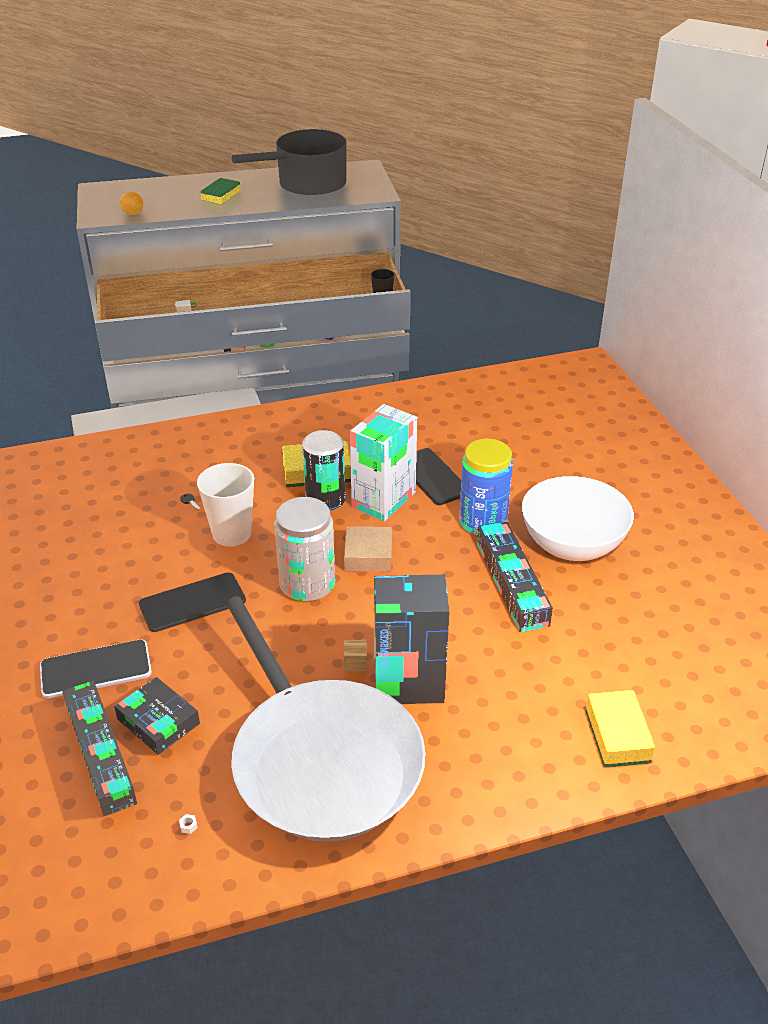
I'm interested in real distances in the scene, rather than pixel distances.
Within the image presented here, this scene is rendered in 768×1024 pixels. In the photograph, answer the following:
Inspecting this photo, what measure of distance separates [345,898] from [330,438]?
733mm

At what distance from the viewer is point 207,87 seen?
14.815ft

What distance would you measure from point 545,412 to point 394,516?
409 millimetres

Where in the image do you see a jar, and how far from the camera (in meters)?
[485, 484], 1.649 meters

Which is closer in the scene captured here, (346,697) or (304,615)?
(346,697)

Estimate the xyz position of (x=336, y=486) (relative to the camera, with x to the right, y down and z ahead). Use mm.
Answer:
(-76, -41, 1740)

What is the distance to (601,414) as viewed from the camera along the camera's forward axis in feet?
6.51

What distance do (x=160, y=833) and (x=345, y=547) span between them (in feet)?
1.74

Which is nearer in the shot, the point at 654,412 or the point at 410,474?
the point at 410,474

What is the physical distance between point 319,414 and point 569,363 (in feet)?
1.68

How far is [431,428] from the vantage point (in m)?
1.95

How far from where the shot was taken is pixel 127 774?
1.32 metres

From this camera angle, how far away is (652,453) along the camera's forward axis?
1.89m

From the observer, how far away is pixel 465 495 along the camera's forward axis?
1686 millimetres

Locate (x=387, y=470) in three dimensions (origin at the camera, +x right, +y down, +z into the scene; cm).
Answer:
(0.5, -6.5, 169.2)

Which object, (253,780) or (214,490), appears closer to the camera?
(253,780)

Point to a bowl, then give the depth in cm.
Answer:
(576,517), 174.2 cm

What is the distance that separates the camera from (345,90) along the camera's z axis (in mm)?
4141

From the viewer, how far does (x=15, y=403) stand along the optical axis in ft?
11.51
